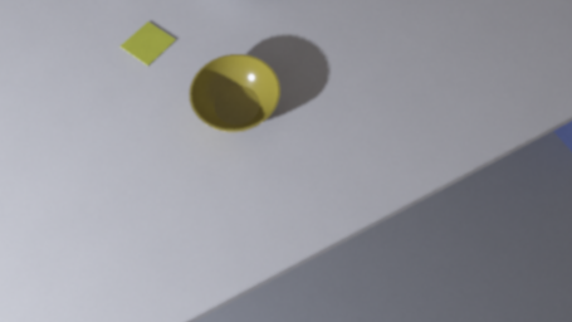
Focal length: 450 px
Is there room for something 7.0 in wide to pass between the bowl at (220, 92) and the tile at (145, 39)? No
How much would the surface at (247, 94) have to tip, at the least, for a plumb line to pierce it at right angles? 2 degrees
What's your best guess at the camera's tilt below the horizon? 67 degrees
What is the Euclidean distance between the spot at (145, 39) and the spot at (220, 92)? 5.7 in
